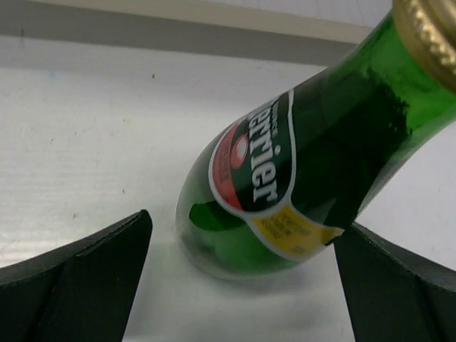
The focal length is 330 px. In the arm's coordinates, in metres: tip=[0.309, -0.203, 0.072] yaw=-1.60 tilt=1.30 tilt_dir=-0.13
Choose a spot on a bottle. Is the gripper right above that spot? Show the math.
Bottle: pixel (277, 185)
Where the gripper would land: (240, 221)
Error right in the picture ≈ -0.006 m, after correcting for the viewing angle (in raw pixels, the point is right of the landing spot)
Error up in the picture ≈ -0.004 m
Picture right, in the arm's axes = (cos(yaw), sin(yaw)) = (cos(-1.60), sin(-1.60)) = (-0.029, -1.000)
Picture up, in the arm's axes = (-sin(yaw), cos(yaw)) = (1.000, -0.029)
Move = error right · picture right + error up · picture up = -0.006 · (-0.029, -1.000) + (-0.004) · (1.000, -0.029) = (-0.004, 0.006) m
New position = tip + move = (0.309, -0.203) + (-0.004, 0.006) = (0.305, -0.197) m
Length of the move = √((-0.004)² + 0.006²) = 0.007 m
Lined up (within 0.02 m)? 0.007 < 0.02, so yes
